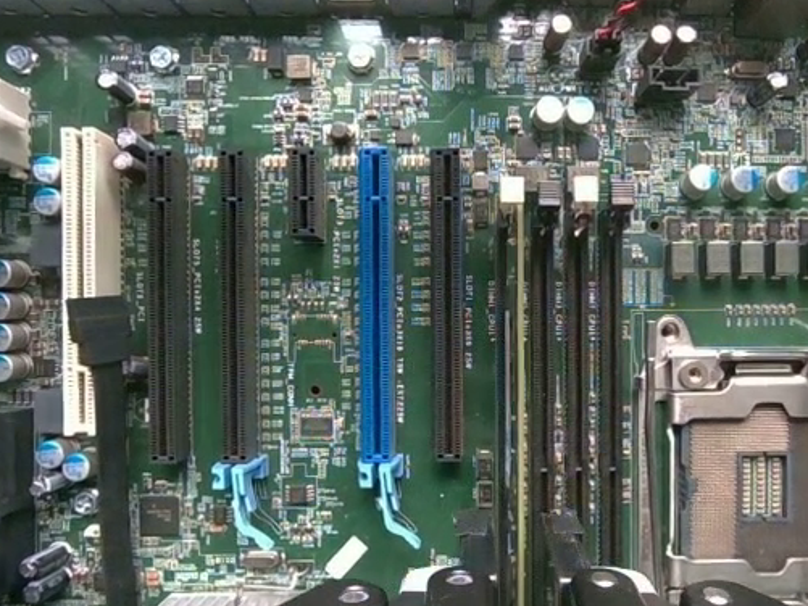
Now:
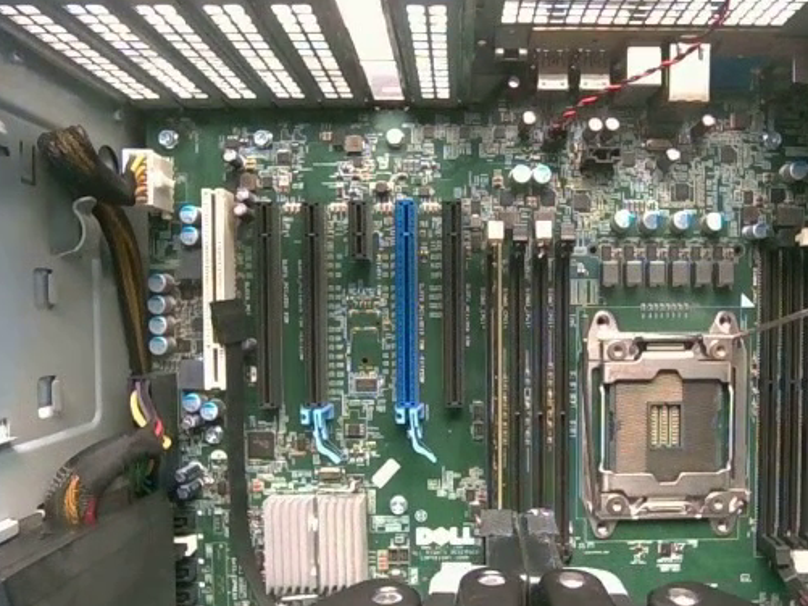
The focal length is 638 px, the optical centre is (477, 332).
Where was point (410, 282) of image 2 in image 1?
[382, 271]
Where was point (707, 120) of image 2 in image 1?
out of view
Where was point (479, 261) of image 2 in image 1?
[487, 242]
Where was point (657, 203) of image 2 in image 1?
[748, 157]
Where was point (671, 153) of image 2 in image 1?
[775, 78]
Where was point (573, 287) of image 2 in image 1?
[626, 280]
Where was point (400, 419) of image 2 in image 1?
[366, 481]
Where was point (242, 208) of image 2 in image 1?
[126, 159]
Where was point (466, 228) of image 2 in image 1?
[467, 191]
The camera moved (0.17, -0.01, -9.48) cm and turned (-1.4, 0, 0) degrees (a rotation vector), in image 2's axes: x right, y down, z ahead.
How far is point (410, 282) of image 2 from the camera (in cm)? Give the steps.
Same point in image 1: (382, 271)
Lens distortion: small
With the camera's turn undone = (382, 271) rotated by (1.4, 0, 0) degrees = (382, 255)
Shift in x = 382 - 410 = -28 px
Pixels from centre = 382 - 477 = -95 px
Depth = (focal length × move right - pixels from centre × move ahead) / shift = (638 × 0.17 - (-95) × (-9.48)) / (-28) = (108.46 - 900.6) / (-28) = -792.14 / (-28) = 28.3 cm
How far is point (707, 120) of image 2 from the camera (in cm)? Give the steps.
Same point in image 1: out of view, so can't triangulate
Depth ≈ 27.5 cm
